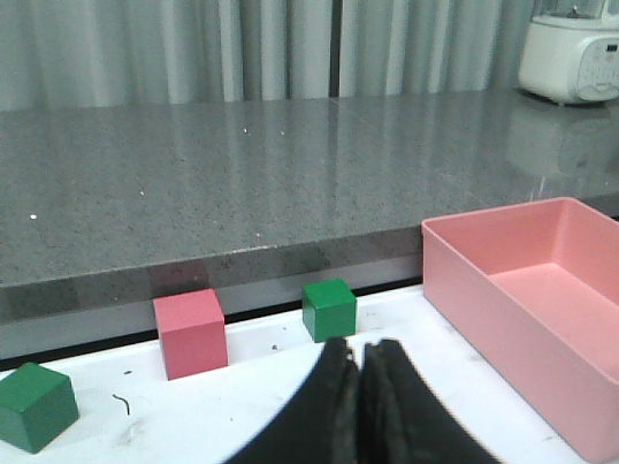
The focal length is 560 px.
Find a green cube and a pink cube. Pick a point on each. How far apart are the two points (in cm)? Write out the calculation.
Green cube: at (39, 409), depth ≈ 46.5 cm
Pink cube: at (190, 321), depth ≈ 54.3 cm
Gap across the image ≈ 11.5 cm
Depth gap = 54.3 − 46.5 = 7.8 cm
Straight-line distance = √(gap across the image² + depth gap²) = √(11.5² + 7.8²) = 13.9 cm
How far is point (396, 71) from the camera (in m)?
1.230
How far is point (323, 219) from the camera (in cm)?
68.1
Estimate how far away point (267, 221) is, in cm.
66.6
